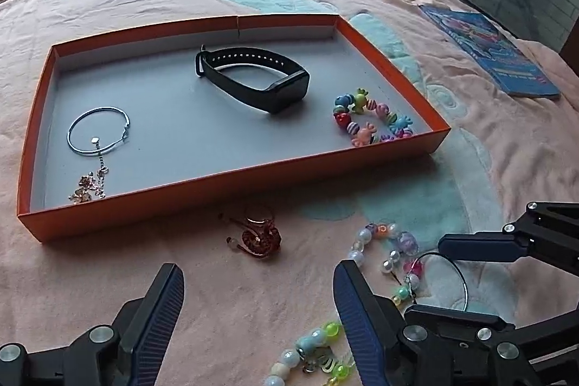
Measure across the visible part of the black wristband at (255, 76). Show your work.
Actual span ~ 9.6 cm
Endpoints: (196, 55), (305, 94)
Apparent span = sqrt((305 - 196)**2 + (94 - 55)**2) = 116 px
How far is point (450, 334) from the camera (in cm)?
13.2
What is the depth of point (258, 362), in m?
0.144
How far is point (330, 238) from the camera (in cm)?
19.2
